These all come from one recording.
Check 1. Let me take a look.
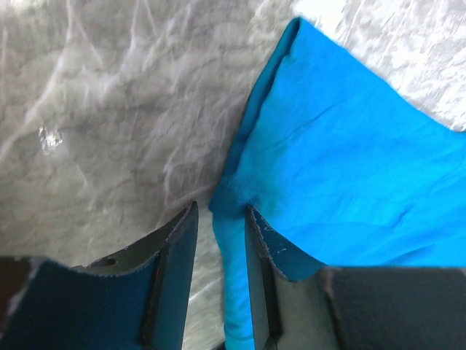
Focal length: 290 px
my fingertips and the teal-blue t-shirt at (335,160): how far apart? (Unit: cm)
About 7.4 centimeters.
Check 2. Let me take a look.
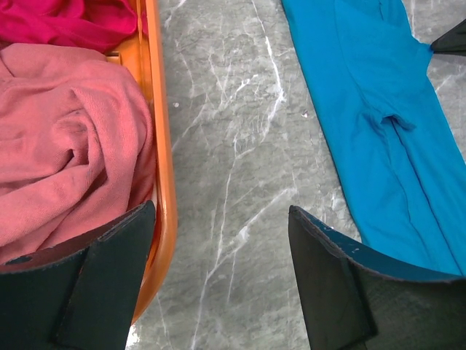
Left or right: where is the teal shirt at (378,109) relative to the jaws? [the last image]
Right.
